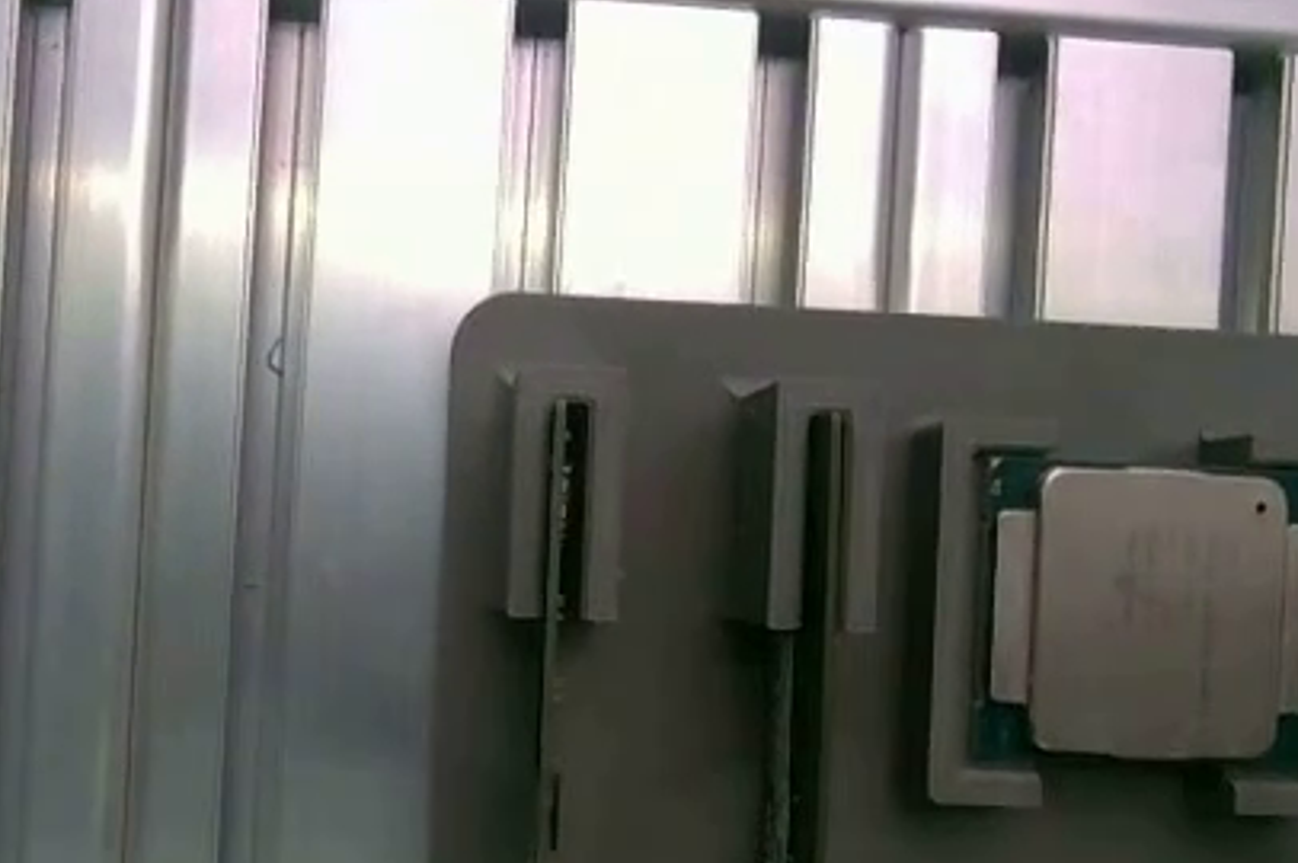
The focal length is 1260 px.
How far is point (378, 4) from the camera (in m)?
0.203
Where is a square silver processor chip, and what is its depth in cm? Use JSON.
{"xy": [1158, 560], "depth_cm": 18.5}
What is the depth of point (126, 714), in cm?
20.2
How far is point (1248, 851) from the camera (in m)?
0.200
